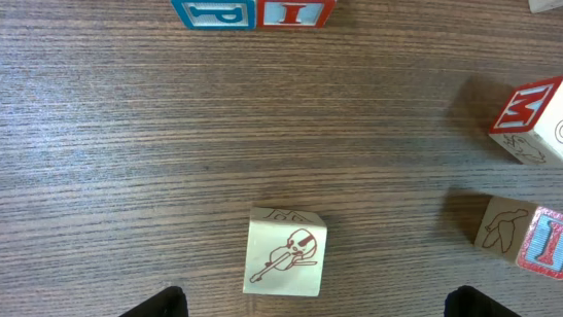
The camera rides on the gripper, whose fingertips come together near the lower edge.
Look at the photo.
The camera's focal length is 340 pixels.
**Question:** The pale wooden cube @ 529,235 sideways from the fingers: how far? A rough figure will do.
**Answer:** Right: 9 centimetres.

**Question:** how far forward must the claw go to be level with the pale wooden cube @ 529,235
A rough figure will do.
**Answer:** 5 centimetres.

